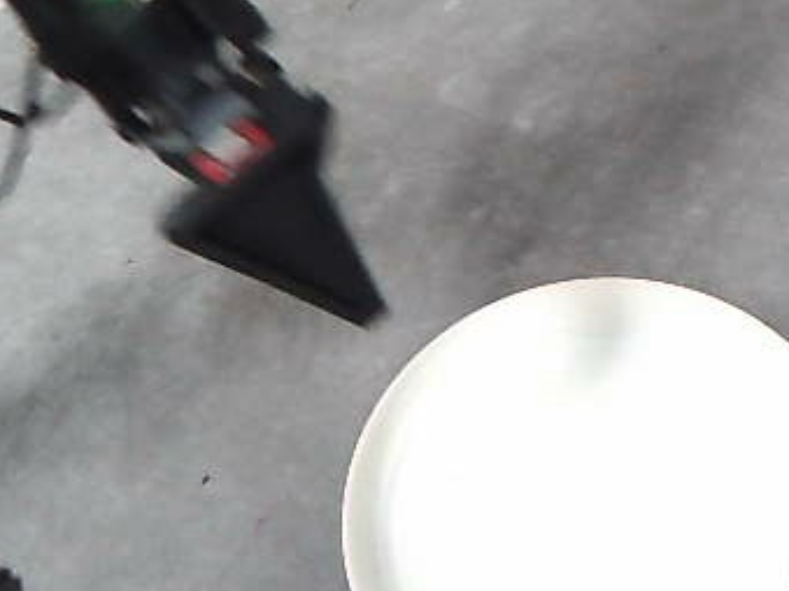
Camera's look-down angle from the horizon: 47 degrees
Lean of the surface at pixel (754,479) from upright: 86 degrees
